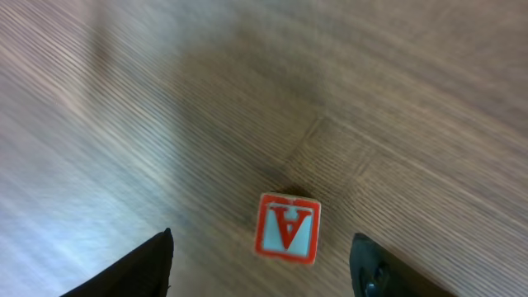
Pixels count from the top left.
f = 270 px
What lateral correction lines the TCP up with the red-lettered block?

Right 1.3 cm.

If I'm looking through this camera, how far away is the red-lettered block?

About 12.9 cm.

